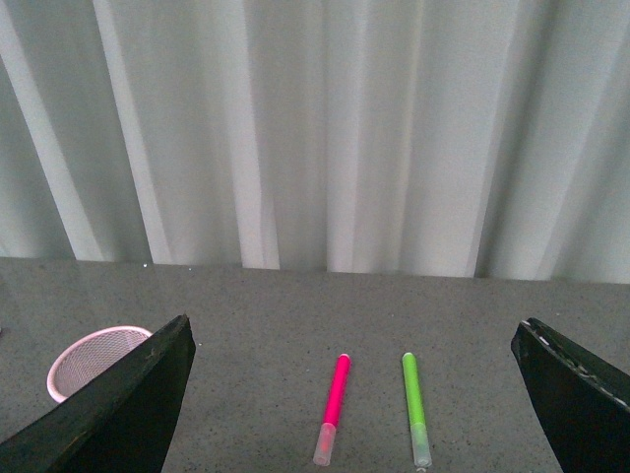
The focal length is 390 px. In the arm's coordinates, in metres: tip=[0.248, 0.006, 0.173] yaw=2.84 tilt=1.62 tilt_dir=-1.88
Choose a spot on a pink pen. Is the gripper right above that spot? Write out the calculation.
Pink pen: pixel (338, 386)
Spot straight below the gripper: below the image
Error right in the image ≈ 0.010 m
Error up in the image ≈ 0.228 m
Image right, in the arm's axes = (cos(yaw), sin(yaw)) = (cos(2.84), sin(2.84)) = (-0.955, 0.297)
Image up, in the arm's axes = (-sin(yaw), cos(yaw)) = (-0.297, -0.955)
Move = error right × image right + error up × image up = 0.010 × (-0.955, 0.297) + 0.228 × (-0.297, -0.955) = (-0.077, -0.215) m
Target = tip + move = (0.248, 0.006) + (-0.077, -0.215) = (0.171, -0.209) m
Length of the move = √((-0.077)² + (-0.215)²) = 0.228 m
Lined up (within 0.02 m)? 0.228 ≥ 0.02, so no
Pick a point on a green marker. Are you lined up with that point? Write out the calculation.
Green marker: pixel (409, 369)
Spot straight below the gripper: below the image
Error right in the image ≈ 0.094 m
Error up in the image ≈ 0.254 m
Image right, in the arm's axes = (cos(yaw), sin(yaw)) = (cos(2.84), sin(2.84)) = (-0.955, 0.297)
Image up, in the arm's axes = (-sin(yaw), cos(yaw)) = (-0.297, -0.955)
Move = error right × image right + error up × image up = 0.094 × (-0.955, 0.297) + 0.254 × (-0.297, -0.955) = (-0.165, -0.215) m
Target = tip + move = (0.248, 0.006) + (-0.165, -0.215) = (0.083, -0.209) m
Length of the move = √((-0.165)² + (-0.215)²) = 0.271 m
Lined up (within 0.02 m)? 0.271 ≥ 0.02, so no
